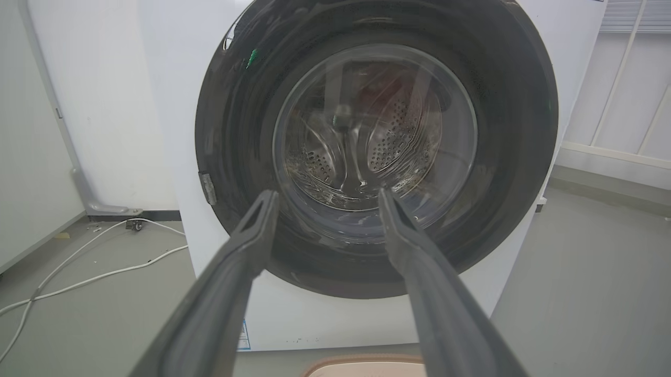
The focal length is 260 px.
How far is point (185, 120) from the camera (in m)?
0.347
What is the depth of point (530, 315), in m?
0.690
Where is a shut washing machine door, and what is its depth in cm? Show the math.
Position in the image: (504, 131)
Endpoints: (195, 149), (553, 149)
Size in the image = 553 - 195 = 358 px
True size ~ 49.4 cm
Distance = focal length * true size / size in the image = 260 * 49.4 / 358 = 35.9 cm
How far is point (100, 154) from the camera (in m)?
0.931
